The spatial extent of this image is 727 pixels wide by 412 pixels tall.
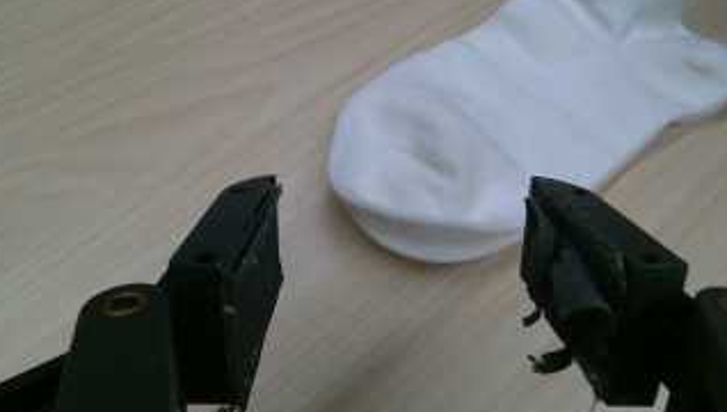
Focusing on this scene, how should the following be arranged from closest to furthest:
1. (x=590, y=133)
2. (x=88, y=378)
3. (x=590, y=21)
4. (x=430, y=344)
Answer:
(x=88, y=378) < (x=430, y=344) < (x=590, y=133) < (x=590, y=21)

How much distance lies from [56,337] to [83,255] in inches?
1.00

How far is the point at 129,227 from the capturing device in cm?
15.9

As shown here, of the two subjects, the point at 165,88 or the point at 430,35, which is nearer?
the point at 165,88

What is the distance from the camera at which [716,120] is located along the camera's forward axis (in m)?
0.208

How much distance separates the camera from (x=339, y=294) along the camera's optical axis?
15.5cm

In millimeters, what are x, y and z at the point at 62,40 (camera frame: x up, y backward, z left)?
(67, -197, 122)

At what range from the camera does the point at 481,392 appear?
14.4cm

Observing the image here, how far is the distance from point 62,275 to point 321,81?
11.4 centimetres

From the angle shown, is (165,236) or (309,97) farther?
(309,97)

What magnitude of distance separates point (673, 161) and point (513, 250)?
0.271 ft

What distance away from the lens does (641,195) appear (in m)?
0.184

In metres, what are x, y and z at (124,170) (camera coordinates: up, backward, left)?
(0.012, -0.170, 0.082)

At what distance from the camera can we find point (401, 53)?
0.212 meters

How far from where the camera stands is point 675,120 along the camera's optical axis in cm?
19.7

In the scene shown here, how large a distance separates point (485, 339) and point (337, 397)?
0.157 ft

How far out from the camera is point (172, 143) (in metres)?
0.177

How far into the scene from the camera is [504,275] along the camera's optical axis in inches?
6.42

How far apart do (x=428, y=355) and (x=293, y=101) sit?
0.106m

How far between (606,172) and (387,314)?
97 millimetres

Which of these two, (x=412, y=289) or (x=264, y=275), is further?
(x=412, y=289)

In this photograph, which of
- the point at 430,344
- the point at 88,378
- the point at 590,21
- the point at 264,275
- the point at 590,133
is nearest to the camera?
the point at 88,378

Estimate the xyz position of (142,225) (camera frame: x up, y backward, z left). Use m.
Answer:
(-0.006, -0.160, 0.071)
